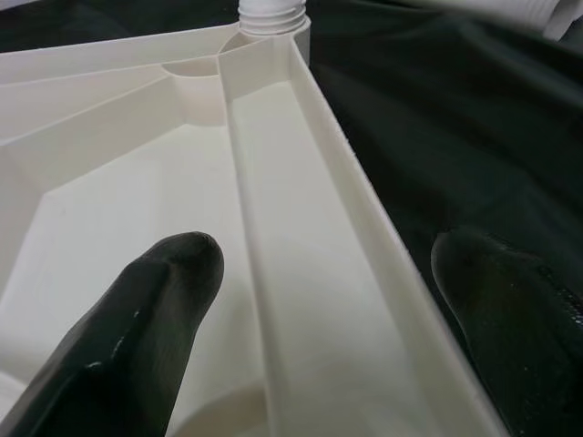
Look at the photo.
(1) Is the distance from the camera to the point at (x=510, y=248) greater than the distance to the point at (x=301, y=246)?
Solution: no
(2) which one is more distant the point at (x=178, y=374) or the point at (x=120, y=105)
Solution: point at (x=120, y=105)
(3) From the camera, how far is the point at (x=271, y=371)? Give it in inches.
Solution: 4.4
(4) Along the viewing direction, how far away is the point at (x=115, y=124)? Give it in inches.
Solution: 8.1
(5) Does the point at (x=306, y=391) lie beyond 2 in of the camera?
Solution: yes
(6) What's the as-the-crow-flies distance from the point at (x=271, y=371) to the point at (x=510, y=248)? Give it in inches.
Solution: 2.9
